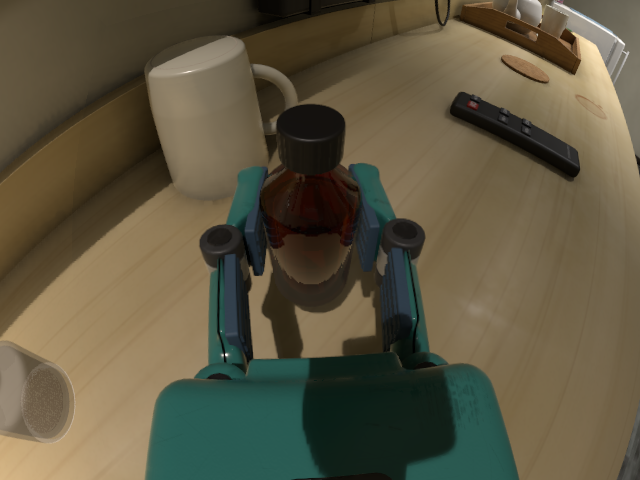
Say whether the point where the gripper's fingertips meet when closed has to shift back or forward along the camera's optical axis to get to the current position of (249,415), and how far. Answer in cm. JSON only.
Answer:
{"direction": "back", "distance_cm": 8.7}

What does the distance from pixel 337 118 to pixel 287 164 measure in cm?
2.0

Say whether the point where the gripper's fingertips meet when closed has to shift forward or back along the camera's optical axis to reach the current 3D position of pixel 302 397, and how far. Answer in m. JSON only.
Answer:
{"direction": "back", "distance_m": 0.084}

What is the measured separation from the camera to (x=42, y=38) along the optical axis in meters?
0.13

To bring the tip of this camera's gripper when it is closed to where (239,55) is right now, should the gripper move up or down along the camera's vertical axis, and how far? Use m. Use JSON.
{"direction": "up", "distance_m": 0.096}

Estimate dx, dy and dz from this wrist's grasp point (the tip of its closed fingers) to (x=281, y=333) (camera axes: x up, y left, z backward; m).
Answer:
(-0.067, 0.017, -0.033)

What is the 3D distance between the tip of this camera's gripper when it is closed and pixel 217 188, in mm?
107

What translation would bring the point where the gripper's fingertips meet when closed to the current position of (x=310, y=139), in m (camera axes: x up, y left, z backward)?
(0.012, -0.002, 0.053)

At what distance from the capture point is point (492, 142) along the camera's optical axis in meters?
0.28

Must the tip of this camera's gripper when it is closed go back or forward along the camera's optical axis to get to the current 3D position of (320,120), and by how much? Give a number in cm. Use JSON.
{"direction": "back", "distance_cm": 4.8}

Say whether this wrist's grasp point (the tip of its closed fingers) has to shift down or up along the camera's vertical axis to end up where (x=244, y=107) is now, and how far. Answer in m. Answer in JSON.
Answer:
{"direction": "up", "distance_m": 0.070}

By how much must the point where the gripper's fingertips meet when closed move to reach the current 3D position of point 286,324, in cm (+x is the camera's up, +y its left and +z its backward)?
(-6.2, 1.4, -3.6)

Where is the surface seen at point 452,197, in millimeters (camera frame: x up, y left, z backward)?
(33, -104, -231)

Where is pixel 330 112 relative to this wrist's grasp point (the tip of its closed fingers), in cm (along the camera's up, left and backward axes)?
(2.3, -0.8, 4.5)

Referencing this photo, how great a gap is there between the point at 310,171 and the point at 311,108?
0.02 meters

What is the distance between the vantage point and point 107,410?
0.437 feet

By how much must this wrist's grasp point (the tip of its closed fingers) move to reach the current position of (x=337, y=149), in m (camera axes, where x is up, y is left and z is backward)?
(0.011, -0.009, 0.047)

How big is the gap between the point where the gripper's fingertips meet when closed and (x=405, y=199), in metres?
0.12

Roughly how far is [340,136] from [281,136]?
0.054ft

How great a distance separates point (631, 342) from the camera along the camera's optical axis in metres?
0.15
